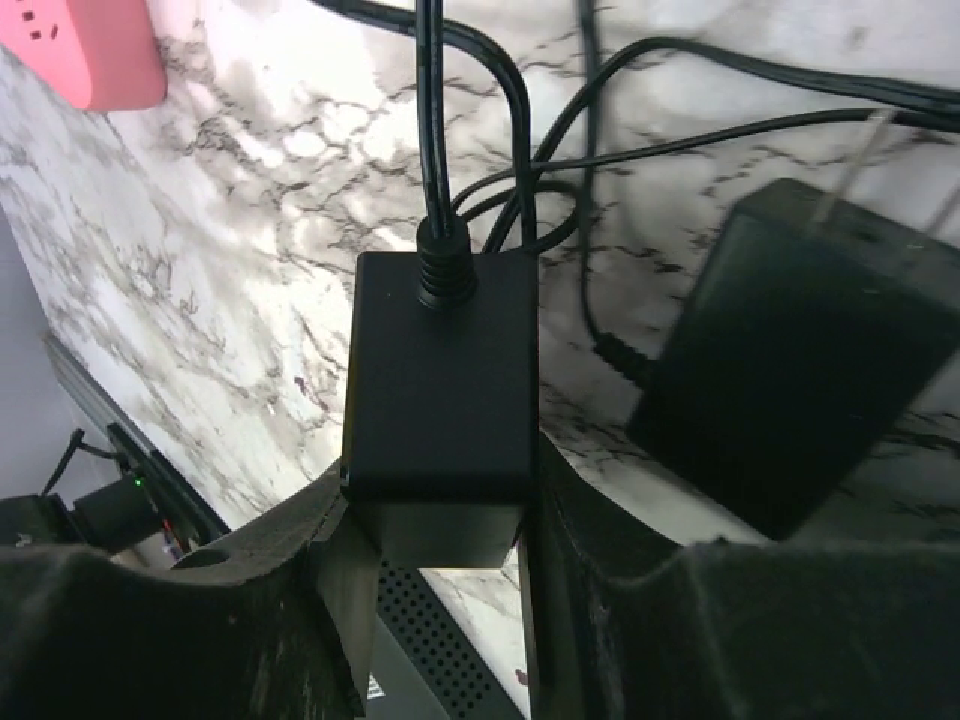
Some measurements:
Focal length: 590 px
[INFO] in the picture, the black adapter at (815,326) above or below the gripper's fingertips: Above
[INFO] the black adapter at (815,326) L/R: Right
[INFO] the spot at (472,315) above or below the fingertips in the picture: Above
